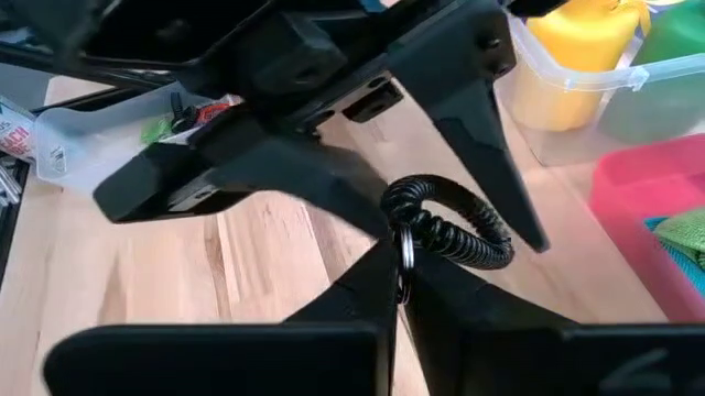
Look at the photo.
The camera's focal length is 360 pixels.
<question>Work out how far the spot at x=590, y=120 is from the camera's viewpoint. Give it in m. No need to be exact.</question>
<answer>Looks like 0.29m.</answer>
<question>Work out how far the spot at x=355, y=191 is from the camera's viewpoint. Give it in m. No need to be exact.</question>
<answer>Looks like 0.14m.</answer>
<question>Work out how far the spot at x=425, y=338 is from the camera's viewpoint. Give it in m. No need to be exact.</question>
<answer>Looks like 0.08m.</answer>
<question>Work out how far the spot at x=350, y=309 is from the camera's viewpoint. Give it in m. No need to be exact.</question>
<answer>Looks like 0.06m.</answer>
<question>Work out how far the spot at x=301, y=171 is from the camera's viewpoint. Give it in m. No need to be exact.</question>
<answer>Looks like 0.13m.</answer>
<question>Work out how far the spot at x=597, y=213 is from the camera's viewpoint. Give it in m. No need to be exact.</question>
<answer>Looks like 0.31m.</answer>
